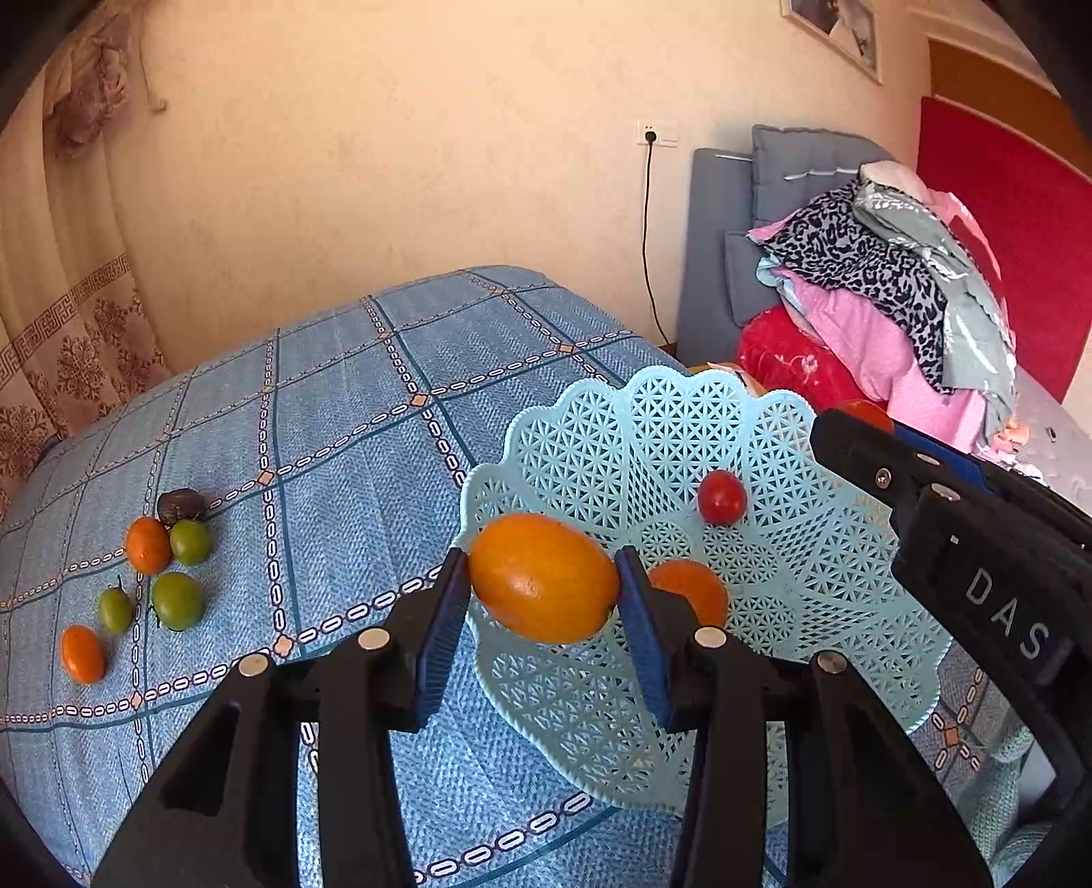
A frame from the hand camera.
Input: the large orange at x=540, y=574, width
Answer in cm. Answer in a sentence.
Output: Side to side, the width of the large orange at x=540, y=574 is about 4.3 centimeters.
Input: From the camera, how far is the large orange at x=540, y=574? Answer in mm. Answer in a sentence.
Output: Along the camera's viewing axis, the large orange at x=540, y=574 is 103 millimeters out.
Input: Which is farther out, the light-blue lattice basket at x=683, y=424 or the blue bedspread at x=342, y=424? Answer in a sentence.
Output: Of the light-blue lattice basket at x=683, y=424 and the blue bedspread at x=342, y=424, the one farther from the camera is the blue bedspread.
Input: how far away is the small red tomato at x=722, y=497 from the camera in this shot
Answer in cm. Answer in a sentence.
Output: From the lens, the small red tomato at x=722, y=497 is about 19.7 centimeters away.
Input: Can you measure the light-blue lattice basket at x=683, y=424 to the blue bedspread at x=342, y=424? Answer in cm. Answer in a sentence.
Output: The segment joining the light-blue lattice basket at x=683, y=424 and the blue bedspread at x=342, y=424 has a length of 23.5 centimeters.
